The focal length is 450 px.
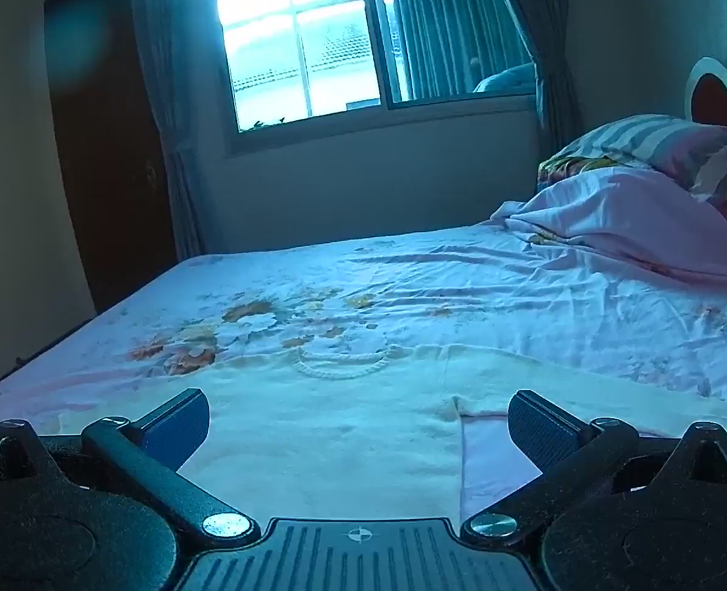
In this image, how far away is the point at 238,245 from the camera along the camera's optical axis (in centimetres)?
238.3

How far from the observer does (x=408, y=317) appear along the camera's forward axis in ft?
2.771

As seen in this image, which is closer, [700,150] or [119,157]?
[700,150]

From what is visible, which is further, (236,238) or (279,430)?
(236,238)

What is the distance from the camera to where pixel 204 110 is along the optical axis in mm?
2204

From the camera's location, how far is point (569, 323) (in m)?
0.696

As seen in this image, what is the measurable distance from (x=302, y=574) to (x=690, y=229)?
100.1 cm

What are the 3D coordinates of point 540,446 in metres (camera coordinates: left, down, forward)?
(-0.046, 0.039, 0.107)

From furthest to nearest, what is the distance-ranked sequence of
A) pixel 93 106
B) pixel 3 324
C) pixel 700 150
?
pixel 93 106 → pixel 3 324 → pixel 700 150

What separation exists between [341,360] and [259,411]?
17.1 centimetres

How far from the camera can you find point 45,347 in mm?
2344

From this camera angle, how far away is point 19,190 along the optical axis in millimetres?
2157

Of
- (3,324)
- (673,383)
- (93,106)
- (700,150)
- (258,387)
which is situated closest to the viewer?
(673,383)

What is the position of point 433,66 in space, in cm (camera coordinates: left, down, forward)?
(-37.0, -119.2, 214.7)

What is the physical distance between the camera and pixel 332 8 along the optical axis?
6.806ft

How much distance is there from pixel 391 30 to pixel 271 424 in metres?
2.214

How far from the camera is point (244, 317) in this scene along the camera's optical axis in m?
0.984

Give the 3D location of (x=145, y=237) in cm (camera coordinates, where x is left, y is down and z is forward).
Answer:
(128.6, -33.8, 245.8)

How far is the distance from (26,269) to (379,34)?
2460 millimetres

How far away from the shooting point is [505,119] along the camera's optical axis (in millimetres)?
1988

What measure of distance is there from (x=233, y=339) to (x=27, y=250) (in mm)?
2304

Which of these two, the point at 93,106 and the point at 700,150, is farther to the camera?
the point at 93,106

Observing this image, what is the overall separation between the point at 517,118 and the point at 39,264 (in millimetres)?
2882
